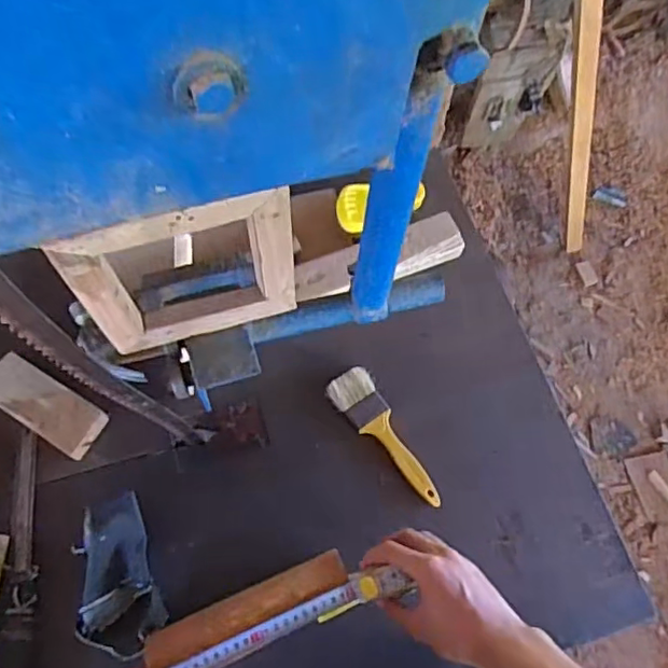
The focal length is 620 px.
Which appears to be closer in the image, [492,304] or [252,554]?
[252,554]

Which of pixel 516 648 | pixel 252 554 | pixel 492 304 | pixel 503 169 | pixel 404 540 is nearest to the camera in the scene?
pixel 516 648

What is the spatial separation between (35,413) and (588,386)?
1.324m

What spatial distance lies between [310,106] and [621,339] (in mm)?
1617

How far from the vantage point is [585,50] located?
48.17 inches

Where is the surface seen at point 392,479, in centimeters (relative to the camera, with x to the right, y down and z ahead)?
(6.6, 16.4, 69.7)

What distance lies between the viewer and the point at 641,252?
1768 mm

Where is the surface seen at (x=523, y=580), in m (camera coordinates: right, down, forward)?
(0.204, 0.265, 0.669)

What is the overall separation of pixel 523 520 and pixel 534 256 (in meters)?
1.172

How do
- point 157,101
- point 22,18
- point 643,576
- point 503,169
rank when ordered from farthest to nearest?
point 503,169 > point 643,576 > point 157,101 > point 22,18

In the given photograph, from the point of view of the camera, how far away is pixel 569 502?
69.2cm

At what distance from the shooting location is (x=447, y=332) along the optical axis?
0.752m

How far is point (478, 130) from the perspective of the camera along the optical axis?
5.648 feet

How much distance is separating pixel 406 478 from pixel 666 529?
1.041 m

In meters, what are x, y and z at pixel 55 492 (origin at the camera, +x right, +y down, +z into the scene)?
(-0.297, 0.169, 0.662)

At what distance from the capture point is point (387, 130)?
0.826 feet

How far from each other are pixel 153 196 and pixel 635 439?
1.548 m

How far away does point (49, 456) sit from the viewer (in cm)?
67.2

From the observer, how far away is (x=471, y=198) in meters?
1.745

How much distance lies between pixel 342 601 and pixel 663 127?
1.867 metres

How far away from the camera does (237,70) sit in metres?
0.200

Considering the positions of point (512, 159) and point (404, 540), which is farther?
point (512, 159)

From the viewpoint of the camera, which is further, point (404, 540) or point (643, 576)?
point (643, 576)
